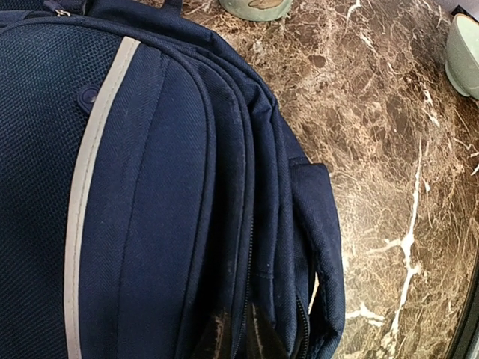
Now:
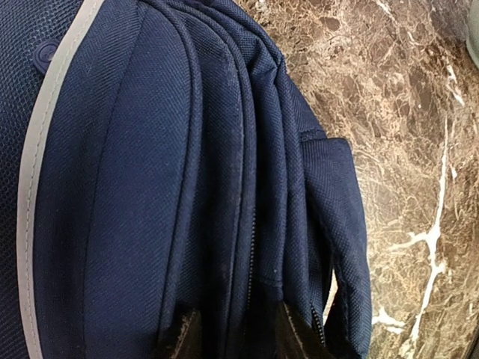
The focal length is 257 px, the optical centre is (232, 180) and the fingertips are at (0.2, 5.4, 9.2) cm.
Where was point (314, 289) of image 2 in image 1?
[301, 280]
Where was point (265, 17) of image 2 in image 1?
[261, 58]
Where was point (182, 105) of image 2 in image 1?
[200, 142]
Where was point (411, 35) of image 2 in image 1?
[390, 65]
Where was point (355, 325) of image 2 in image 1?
[332, 306]
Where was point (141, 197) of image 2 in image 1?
[170, 213]
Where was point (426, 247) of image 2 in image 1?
[401, 252]
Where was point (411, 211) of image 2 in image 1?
[385, 221]
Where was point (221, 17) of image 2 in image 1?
[227, 66]
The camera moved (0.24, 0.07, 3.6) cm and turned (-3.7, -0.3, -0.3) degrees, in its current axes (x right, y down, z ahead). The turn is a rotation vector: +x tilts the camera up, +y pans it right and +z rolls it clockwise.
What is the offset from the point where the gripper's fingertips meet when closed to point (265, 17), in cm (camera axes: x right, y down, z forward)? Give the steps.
Same point in image 1: (261, 58)
Lens distortion: too large to triangulate
Depth by eye ~ 16.0 cm
Right of the camera ~ 2.4 cm
Down from the camera ~ -11.8 cm
Offset = (right, down, depth) - fingertips = (2.4, -11.8, 16.0) - (0.2, 5.4, 9.2) = (2.2, -17.2, 6.8) cm
Between the fingers? no
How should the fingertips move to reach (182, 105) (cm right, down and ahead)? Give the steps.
Same point in image 1: (200, 142)
Lens distortion: too large to triangulate
Depth by eye ~ 8.9 cm
Right of the camera = (x - centre x) * depth / focal length = (182 - 232) * 8.9 / 257 = -1.7 cm
Down from the camera = (y - centre y) * depth / focal length = (105 - 180) * 8.9 / 257 = -2.6 cm
Offset = (right, down, depth) - fingertips = (-1.7, -2.6, 8.9) - (0.2, 5.4, 9.2) = (-1.9, -8.0, -0.3) cm
Between the fingers? no
